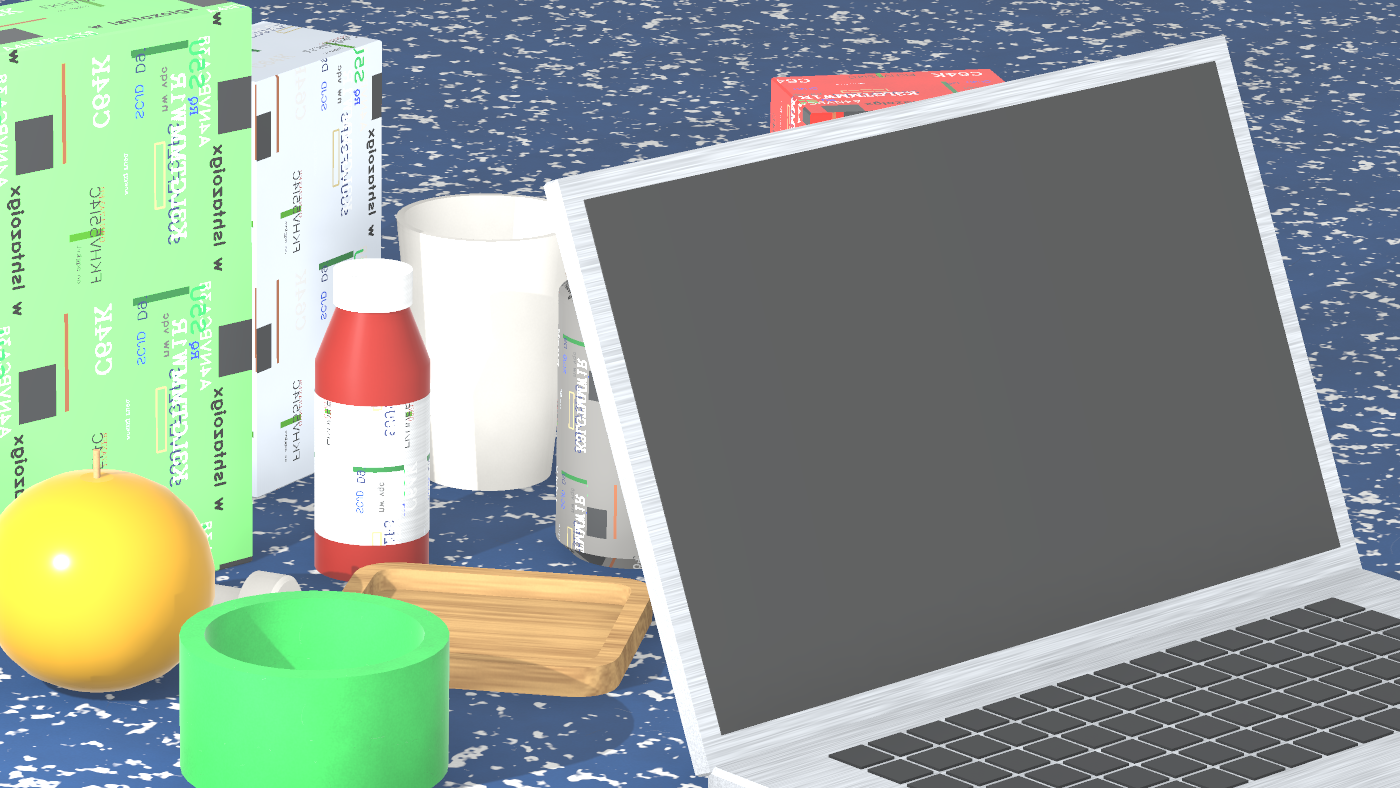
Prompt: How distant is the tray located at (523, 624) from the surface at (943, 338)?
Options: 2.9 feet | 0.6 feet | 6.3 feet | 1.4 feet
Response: 0.6 feet

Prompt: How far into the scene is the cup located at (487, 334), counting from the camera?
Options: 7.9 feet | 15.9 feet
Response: 7.9 feet

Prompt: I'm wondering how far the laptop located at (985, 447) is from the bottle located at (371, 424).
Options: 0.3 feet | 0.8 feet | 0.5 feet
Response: 0.8 feet

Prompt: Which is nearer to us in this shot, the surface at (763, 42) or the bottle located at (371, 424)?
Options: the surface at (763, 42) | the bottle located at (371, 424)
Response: the bottle located at (371, 424)

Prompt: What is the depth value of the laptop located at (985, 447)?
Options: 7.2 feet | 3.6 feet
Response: 7.2 feet

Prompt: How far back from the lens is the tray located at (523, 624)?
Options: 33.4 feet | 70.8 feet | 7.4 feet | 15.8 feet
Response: 7.4 feet

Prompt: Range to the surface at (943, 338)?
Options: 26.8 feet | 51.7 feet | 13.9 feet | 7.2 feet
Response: 7.2 feet

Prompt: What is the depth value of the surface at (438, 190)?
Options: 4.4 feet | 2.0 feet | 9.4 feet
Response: 9.4 feet

